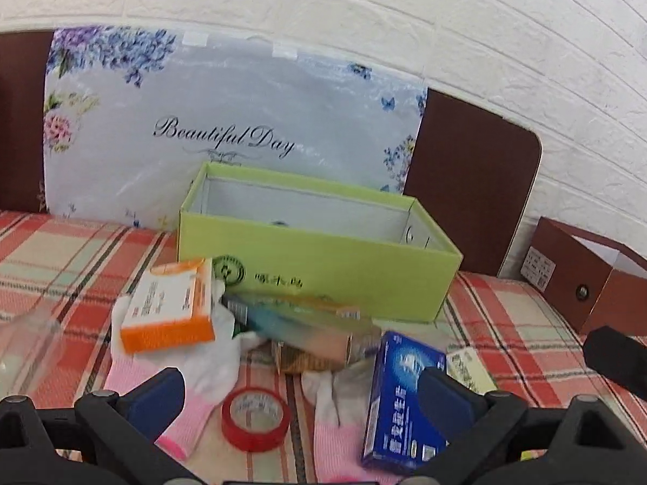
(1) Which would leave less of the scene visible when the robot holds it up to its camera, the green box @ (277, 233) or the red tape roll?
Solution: the green box
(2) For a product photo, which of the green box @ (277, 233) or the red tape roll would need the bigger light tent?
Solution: the green box
